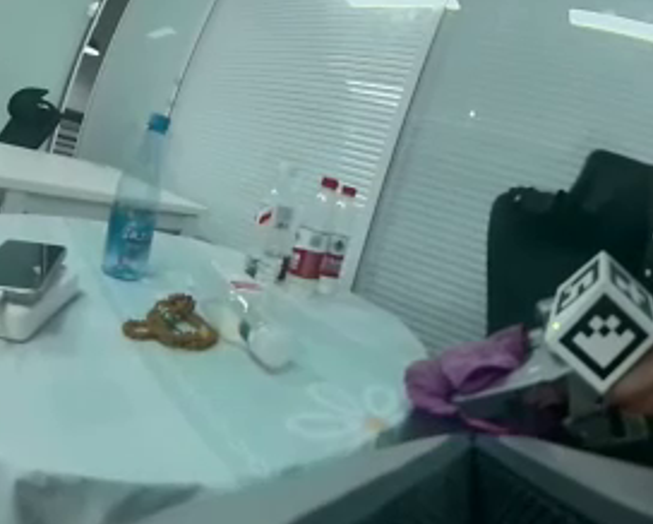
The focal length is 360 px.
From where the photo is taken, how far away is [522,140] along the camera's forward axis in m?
0.73

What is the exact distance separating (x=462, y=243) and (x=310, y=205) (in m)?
0.36

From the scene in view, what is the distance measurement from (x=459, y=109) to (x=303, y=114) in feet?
1.65

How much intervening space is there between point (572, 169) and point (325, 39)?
0.87 meters

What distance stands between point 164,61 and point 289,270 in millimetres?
1538

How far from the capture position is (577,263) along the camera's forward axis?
0.48 meters

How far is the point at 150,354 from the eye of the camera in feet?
1.19

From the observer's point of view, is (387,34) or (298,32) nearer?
(387,34)

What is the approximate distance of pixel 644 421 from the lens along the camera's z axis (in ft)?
0.73

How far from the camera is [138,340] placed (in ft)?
1.26

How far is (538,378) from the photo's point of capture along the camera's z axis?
24.5cm

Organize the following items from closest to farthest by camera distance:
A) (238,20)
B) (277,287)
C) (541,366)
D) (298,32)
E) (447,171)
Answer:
(541,366)
(277,287)
(447,171)
(298,32)
(238,20)

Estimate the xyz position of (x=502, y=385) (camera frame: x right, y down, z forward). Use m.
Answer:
(0.146, 0.110, 0.275)

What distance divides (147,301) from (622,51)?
105.8cm

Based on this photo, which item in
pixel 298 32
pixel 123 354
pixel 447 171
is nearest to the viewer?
pixel 123 354

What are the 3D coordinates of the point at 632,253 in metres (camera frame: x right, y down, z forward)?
(0.479, -0.013, 0.437)

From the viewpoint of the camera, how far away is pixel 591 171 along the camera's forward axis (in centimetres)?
47.9

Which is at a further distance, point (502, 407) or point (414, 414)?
point (414, 414)

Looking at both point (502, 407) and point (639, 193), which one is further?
point (639, 193)

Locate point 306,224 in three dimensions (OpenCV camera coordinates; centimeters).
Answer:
(-4.0, -7.1, 71.5)

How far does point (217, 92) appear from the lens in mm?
1389

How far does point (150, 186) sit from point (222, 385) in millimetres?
335

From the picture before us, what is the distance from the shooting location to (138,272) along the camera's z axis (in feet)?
1.82
